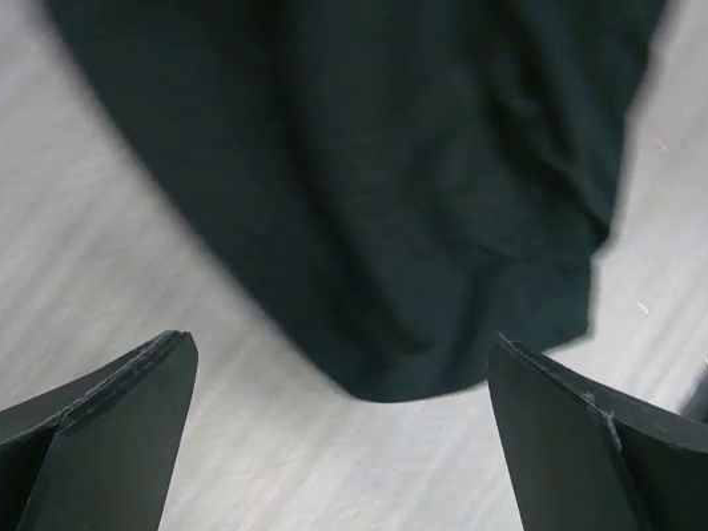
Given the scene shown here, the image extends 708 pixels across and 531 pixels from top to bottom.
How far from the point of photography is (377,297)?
0.249m

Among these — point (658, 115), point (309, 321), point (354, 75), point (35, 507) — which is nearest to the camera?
point (35, 507)

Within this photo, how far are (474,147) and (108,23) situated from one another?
0.569 feet

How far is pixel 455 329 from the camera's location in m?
0.252

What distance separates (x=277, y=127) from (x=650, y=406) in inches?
7.93

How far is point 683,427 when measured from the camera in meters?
0.079

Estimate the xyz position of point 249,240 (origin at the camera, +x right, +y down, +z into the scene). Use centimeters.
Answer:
(-4.9, -1.2, 24.8)

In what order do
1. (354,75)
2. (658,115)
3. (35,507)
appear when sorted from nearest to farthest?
(35,507) → (354,75) → (658,115)

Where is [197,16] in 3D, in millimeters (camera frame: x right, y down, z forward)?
(-71, -113, 238)

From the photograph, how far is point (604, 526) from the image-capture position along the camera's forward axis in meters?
0.081

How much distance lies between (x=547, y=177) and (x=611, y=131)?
39 mm

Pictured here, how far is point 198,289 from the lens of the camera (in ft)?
0.802

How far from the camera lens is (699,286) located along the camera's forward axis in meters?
0.307

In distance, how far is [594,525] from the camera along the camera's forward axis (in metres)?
0.084

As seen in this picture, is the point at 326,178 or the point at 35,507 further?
the point at 326,178

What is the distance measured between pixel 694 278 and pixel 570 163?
12.4 centimetres

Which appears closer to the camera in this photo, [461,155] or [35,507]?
[35,507]

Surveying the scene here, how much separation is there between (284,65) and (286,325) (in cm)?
11.9

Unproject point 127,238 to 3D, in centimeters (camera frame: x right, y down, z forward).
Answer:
(-10.3, -1.2, 23.7)

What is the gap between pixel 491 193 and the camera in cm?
25.1

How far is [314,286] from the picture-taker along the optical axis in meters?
0.254

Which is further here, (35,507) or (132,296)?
(132,296)

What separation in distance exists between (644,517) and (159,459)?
9.8cm
